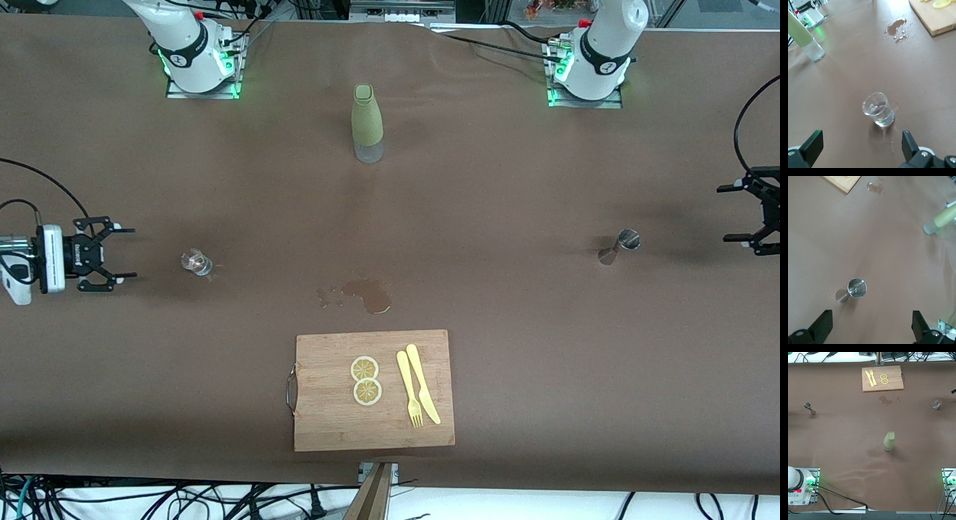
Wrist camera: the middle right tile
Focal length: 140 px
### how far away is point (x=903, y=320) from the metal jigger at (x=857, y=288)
Roughly 25.8 cm.

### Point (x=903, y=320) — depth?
48.1 cm, roughly.

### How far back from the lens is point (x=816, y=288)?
Close to 38.8 cm.

